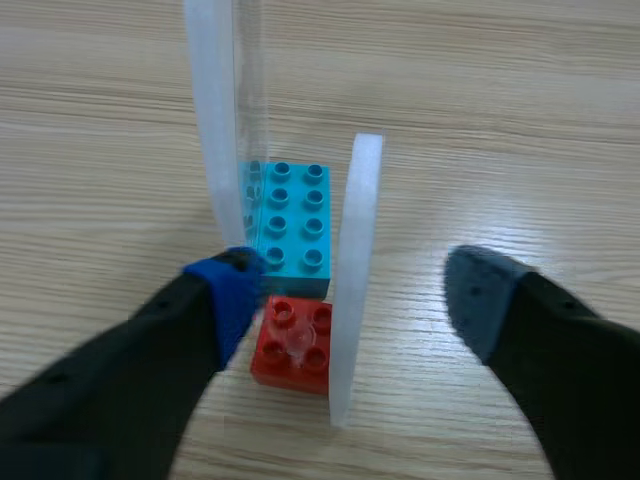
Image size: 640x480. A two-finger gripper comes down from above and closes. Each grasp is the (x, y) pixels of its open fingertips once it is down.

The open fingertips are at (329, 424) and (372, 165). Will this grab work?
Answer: Yes

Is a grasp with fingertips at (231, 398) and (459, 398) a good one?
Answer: No

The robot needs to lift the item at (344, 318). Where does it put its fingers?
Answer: [[287, 284], [408, 288]]

